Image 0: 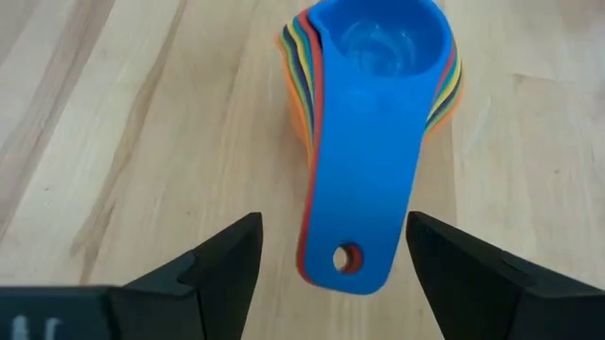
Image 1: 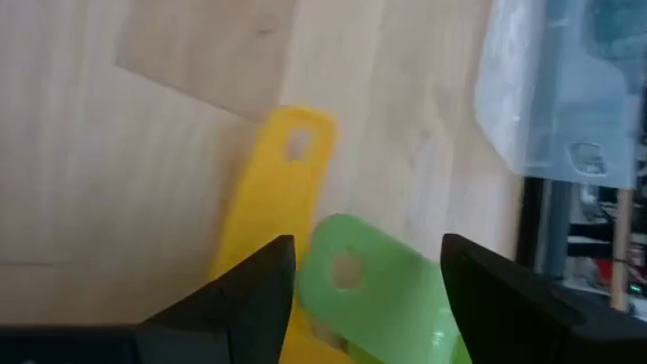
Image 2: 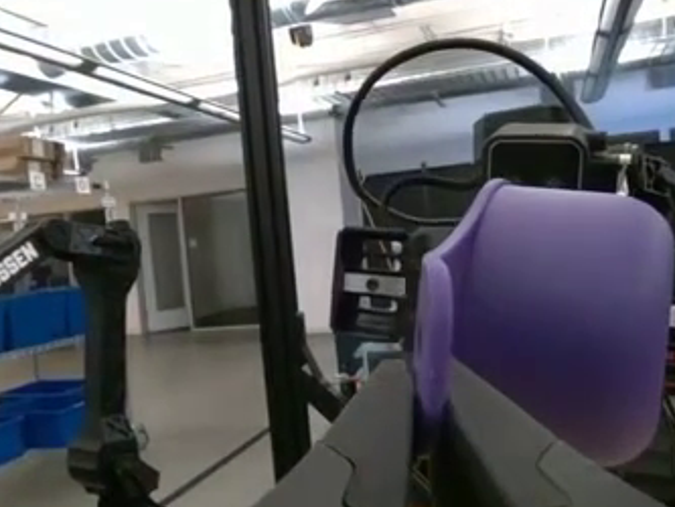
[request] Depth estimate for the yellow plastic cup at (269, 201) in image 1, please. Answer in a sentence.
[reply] The distance between the lens and the yellow plastic cup at (269, 201) in image 1 is 119 millimetres.
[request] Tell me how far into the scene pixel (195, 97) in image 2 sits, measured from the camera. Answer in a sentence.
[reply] From the lens, pixel (195, 97) in image 2 is about 5076 millimetres away.
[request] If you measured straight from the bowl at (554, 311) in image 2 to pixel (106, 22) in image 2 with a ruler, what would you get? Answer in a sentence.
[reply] The distance separating the bowl at (554, 311) in image 2 and pixel (106, 22) in image 2 is roughly 4723 millimetres.
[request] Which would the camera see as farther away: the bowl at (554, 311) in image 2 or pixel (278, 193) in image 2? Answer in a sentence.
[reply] Ranking the bowl at (554, 311) in image 2 and pixel (278, 193) in image 2 by depth, the farther comes out as pixel (278, 193) in image 2.
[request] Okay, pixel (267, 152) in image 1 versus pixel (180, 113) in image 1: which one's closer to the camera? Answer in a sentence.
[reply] Weighing pixel (267, 152) in image 1 against pixel (180, 113) in image 1 for camera distance, the nearer is pixel (180, 113) in image 1.
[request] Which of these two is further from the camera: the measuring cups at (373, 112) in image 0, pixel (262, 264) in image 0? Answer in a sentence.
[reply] Comparing pixel (262, 264) in image 0 and the measuring cups at (373, 112) in image 0, the more distant object is pixel (262, 264) in image 0.
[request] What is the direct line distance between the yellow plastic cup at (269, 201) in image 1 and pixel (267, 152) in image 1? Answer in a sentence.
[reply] A straight line from the yellow plastic cup at (269, 201) in image 1 to pixel (267, 152) in image 1 would be 15 millimetres long.
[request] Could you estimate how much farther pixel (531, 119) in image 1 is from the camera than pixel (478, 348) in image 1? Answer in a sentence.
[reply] The extra depth of pixel (531, 119) in image 1 over pixel (478, 348) in image 1 is 266 millimetres.
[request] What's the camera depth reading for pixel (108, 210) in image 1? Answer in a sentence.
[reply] Pixel (108, 210) in image 1 has a depth from the camera of 84 millimetres.
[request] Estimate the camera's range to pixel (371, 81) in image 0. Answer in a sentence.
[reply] Pixel (371, 81) in image 0 lies at roughly 103 millimetres from the camera.
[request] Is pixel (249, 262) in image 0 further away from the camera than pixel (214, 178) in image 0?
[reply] Nope.
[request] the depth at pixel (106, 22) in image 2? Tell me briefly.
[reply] The depth at pixel (106, 22) in image 2 is 4330 millimetres.
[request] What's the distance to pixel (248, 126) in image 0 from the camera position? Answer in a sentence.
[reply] The camera's distance to pixel (248, 126) in image 0 comes out to 178 millimetres.
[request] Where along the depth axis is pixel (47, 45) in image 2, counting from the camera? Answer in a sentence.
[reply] The image puts pixel (47, 45) in image 2 at a depth of 4357 millimetres.
